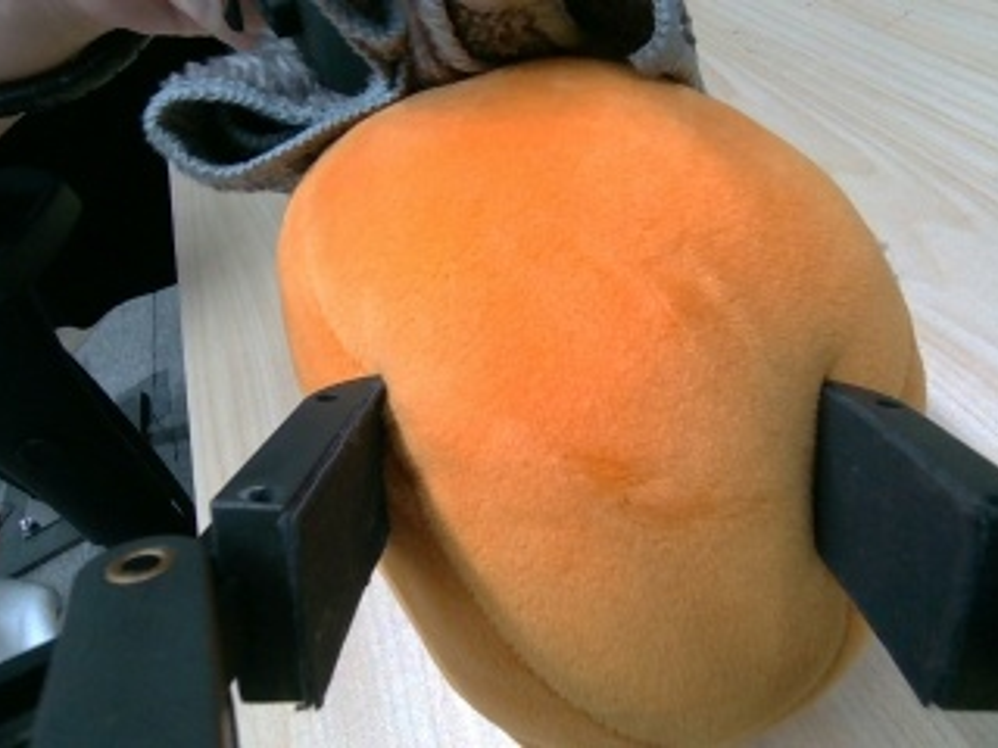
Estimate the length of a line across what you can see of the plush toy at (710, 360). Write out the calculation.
True size: about 8.1 cm
Opposite edges: (390, 497), (895, 281)
Apparent size = sqrt((895 - 390)^2 + (497 - 281)^2) = 549 px
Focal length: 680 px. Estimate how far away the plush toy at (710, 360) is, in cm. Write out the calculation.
Depth = focal length * true size / apparent size = 680 * 8.1 / 549 = 10.0 cm
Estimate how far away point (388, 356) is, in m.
0.09
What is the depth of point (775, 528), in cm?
8.6
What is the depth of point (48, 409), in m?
0.40
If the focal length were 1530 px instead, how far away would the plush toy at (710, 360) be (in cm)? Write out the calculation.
Depth = focal length * true size / apparent size = 1530 * 8.1 / 549 = 22.6 cm
